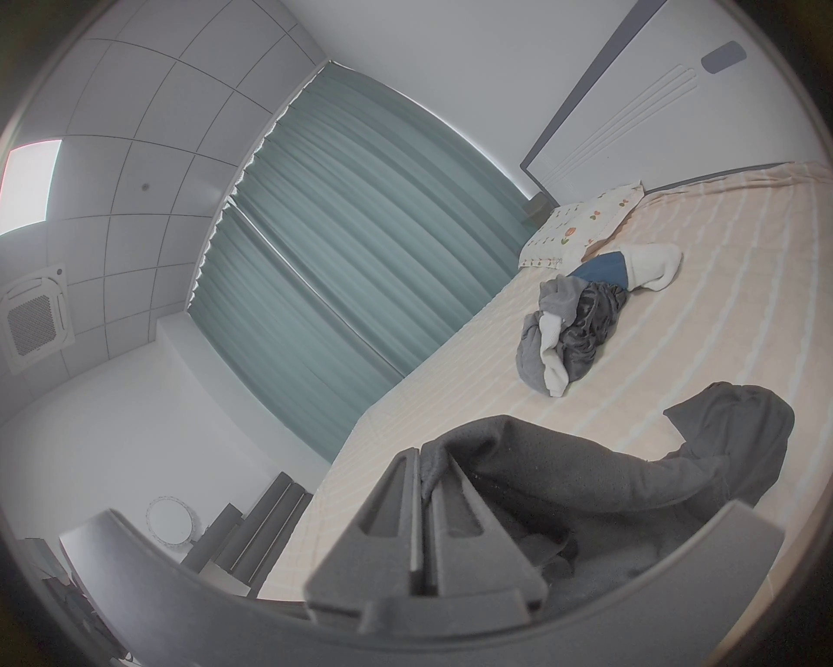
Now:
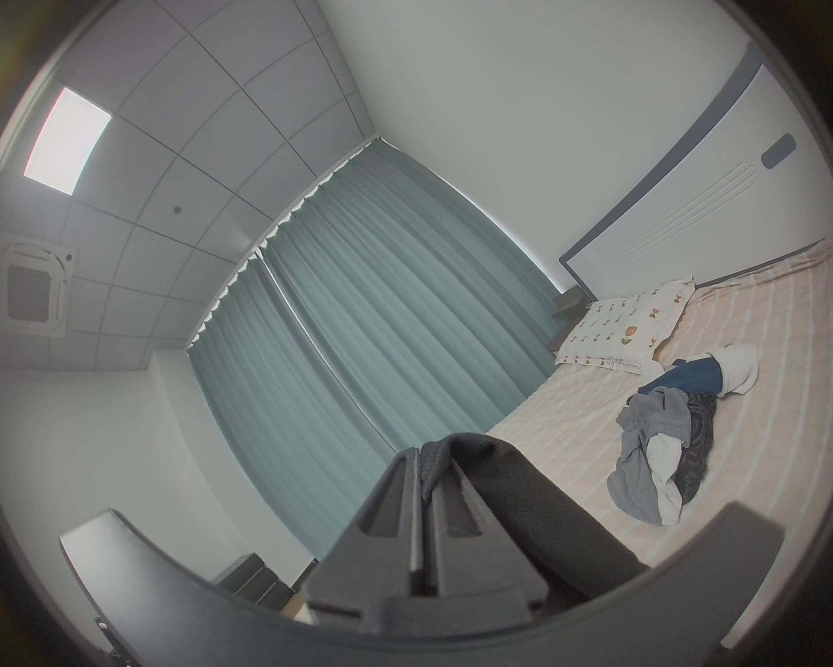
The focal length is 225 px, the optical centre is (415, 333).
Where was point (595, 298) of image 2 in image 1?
[557, 204]
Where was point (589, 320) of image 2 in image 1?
[547, 224]
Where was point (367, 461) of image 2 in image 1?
[364, 373]
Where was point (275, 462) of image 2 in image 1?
[286, 388]
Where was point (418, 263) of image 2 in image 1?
[383, 182]
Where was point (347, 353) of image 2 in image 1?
[329, 277]
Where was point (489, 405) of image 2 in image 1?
[461, 308]
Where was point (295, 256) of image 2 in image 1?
[266, 197]
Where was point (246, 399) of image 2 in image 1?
[250, 338]
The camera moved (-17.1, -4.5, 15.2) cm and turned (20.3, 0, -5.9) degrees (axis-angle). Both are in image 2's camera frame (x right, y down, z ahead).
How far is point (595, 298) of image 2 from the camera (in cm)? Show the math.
Match in image 1: (557, 204)
Lens distortion: too large to triangulate
Estimated depth ≈ 110.0 cm
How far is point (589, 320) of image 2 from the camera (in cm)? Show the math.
Match in image 1: (547, 224)
Lens distortion: too large to triangulate
Estimated depth ≈ 101.7 cm
